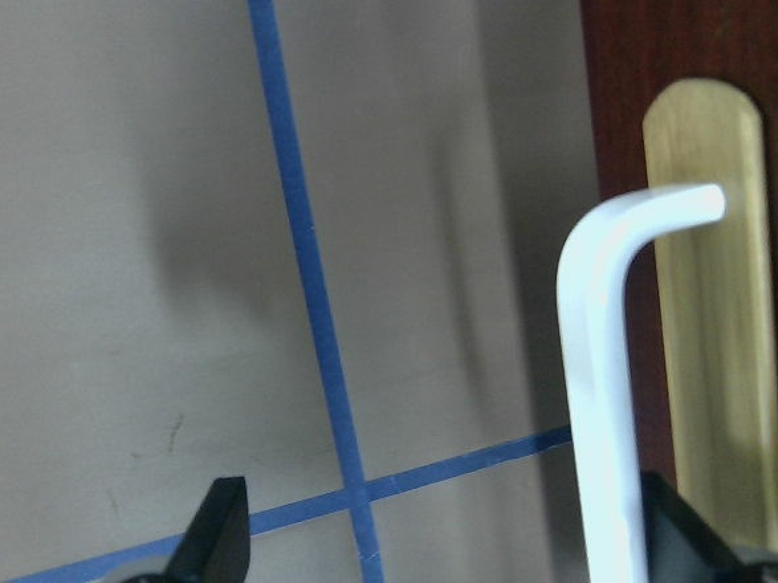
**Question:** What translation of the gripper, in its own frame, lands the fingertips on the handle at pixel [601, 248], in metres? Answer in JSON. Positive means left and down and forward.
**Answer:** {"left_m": -0.035, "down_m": -0.064, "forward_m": -0.019}

